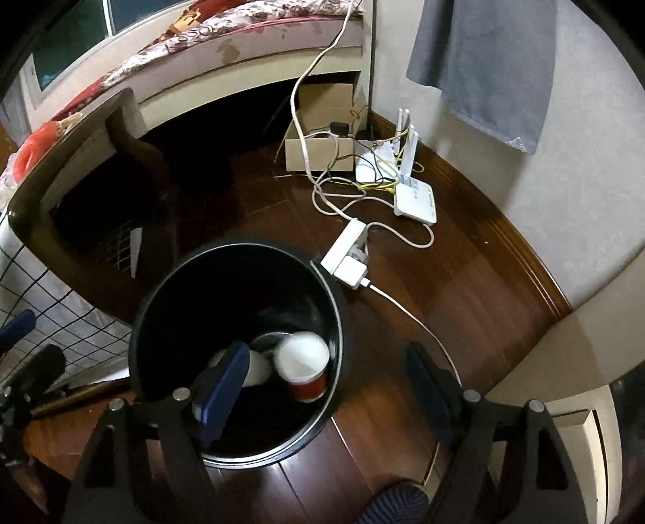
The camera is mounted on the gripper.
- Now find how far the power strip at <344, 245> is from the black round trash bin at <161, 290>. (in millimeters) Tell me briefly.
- About 336 millimeters, straight-line.
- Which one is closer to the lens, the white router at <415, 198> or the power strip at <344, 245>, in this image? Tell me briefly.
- Going with the power strip.
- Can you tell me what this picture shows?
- It shows a robot's or hand-held gripper's view down over a black bin with cups inside, on a dark wooden floor near some networking gear and cables.
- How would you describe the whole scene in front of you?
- You are looking down at a room corner with a dark wood floor, where a round black bin holding paper cups stands near the middle. Behind it, white networking devices, a power strip and tangled cables sit by an open cardboard box against the wall. A curved brown chair-like piece is on the left, patterned bedding is at the upper left, and a grey cloth hangs at the upper right.
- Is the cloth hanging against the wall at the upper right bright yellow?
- No, it's grey.
